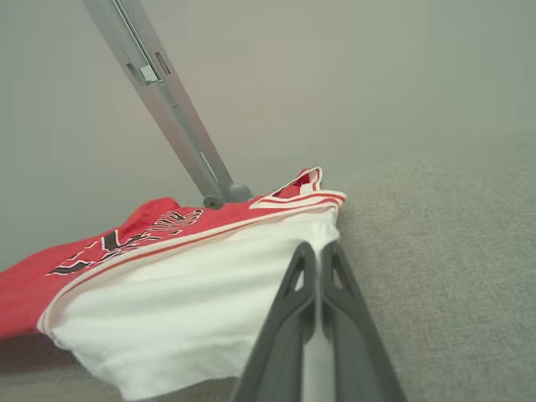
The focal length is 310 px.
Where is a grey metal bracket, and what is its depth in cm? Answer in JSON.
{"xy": [127, 16], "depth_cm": 43.4}
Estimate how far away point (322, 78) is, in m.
0.494
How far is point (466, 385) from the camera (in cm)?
13.5
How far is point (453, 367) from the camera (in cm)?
14.2
